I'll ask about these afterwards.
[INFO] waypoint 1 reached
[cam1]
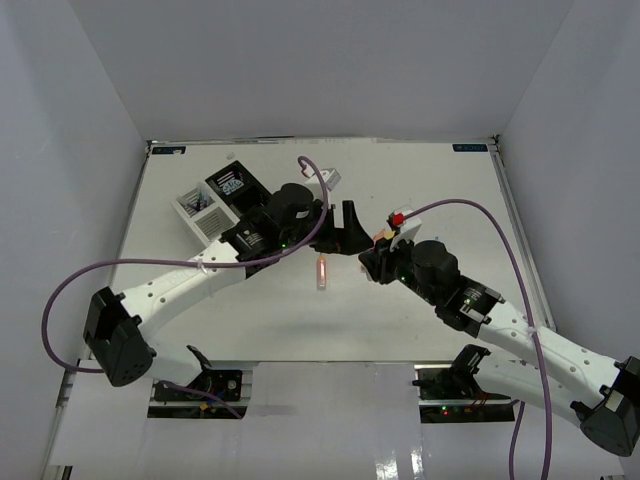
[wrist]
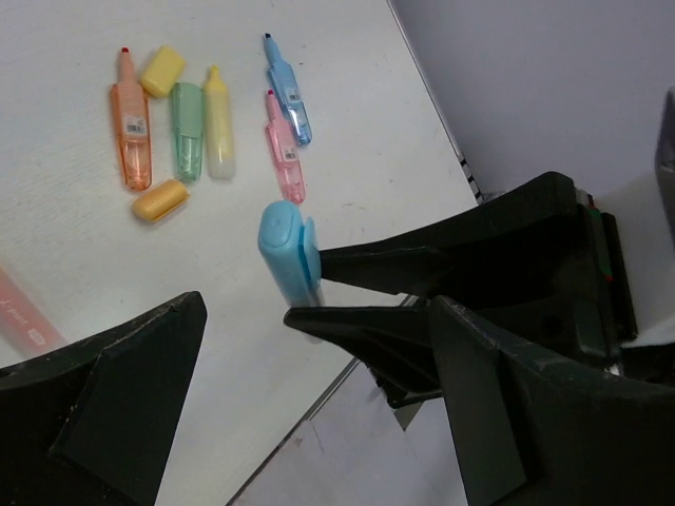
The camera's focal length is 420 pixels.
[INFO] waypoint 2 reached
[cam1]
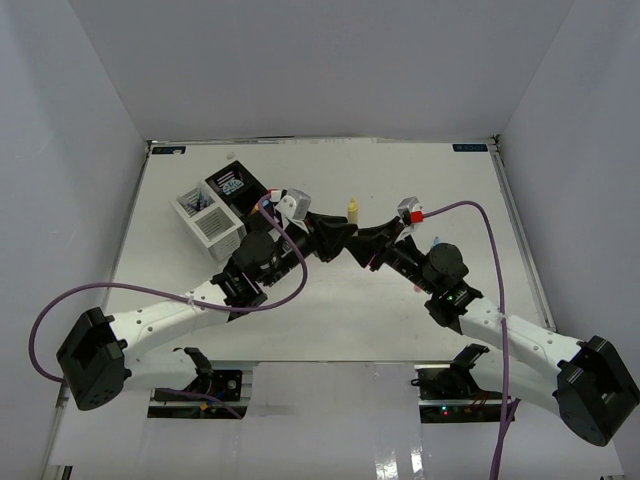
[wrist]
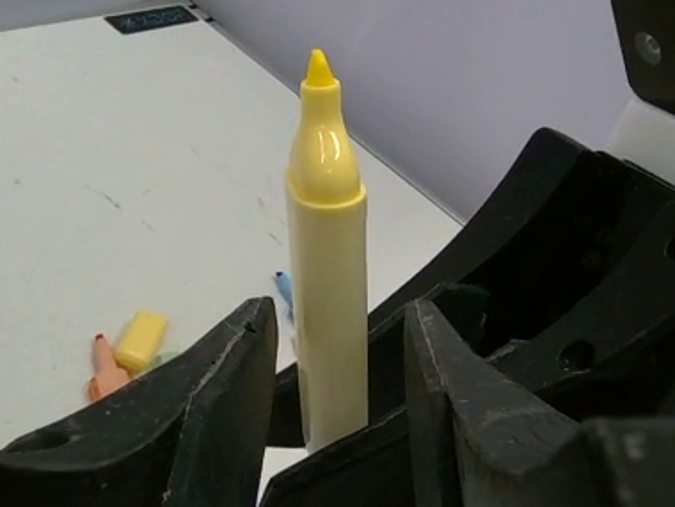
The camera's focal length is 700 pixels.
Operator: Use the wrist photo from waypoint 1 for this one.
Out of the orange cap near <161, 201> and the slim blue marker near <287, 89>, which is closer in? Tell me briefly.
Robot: The orange cap, by the look of it.
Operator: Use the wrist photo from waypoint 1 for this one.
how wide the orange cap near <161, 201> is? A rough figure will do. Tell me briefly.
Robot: About 0.02 metres across.
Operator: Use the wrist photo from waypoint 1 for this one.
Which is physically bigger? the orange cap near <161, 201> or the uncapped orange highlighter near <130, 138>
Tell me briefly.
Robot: Going with the uncapped orange highlighter.
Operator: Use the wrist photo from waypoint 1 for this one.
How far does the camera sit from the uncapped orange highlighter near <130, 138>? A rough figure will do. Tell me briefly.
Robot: I'd say 0.32 metres.
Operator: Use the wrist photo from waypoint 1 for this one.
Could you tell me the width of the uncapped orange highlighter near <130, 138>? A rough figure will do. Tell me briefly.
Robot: 0.03 metres wide.
